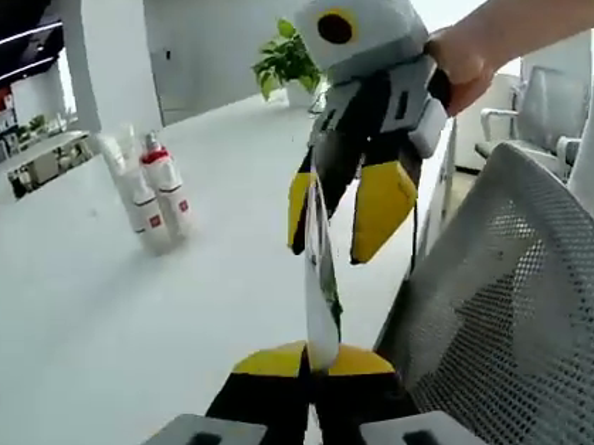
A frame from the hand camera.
i need the depth for the white table at (109, 315)
28.9 cm
Give an estimate of the distance between the white table at (109, 315) and the potted plant at (291, 63).
103.3 cm
Compute the depth of the potted plant at (291, 63) in camera coordinates.
101.5 cm
which of the spot at pixel (202, 95) and the spot at pixel (326, 163) does the camera see from farther away
The spot at pixel (202, 95)
does the spot at pixel (271, 165) sit closer to the lens than the spot at pixel (350, 377) does
No
Check if the spot at pixel (383, 230) is closer to camera than the spot at pixel (262, 24).
Yes
